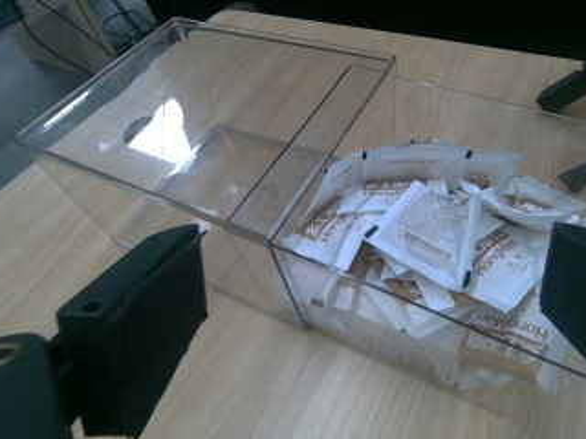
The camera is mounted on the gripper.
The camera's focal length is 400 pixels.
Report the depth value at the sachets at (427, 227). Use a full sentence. The estimated depth of the sachets at (427, 227) from the camera is 8.3 in.
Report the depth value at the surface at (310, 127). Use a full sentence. The estimated depth of the surface at (310, 127) from the camera is 8.9 in.
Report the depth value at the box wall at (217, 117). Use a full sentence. The estimated depth of the box wall at (217, 117) from the camera is 16.0 in.
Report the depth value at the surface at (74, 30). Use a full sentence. The estimated depth of the surface at (74, 30) from the camera is 57.7 in.
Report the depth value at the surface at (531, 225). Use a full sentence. The estimated depth of the surface at (531, 225) from the camera is 8.0 in.
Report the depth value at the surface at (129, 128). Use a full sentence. The estimated depth of the surface at (129, 128) from the camera is 12.8 in.
